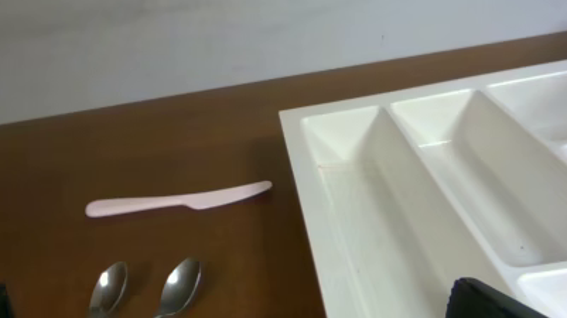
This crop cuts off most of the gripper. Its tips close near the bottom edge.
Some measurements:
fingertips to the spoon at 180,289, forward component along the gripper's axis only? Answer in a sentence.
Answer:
Measured along the approach axis, the fingertips are short of the spoon at 180,289 by 16.7 cm.
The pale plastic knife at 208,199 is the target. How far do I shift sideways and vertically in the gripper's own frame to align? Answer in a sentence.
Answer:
The alignment correction needed for the pale plastic knife at 208,199 in the gripper's own frame is 2.2 cm left and 15.4 cm down.
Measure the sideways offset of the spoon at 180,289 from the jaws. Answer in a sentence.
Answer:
Lining my fingers up with the spoon at 180,289 takes a sideways move of 3.6 cm left.
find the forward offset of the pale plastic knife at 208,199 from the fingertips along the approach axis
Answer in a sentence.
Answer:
The approach depth from the fingertips to the pale plastic knife at 208,199 is about 27.6 cm.
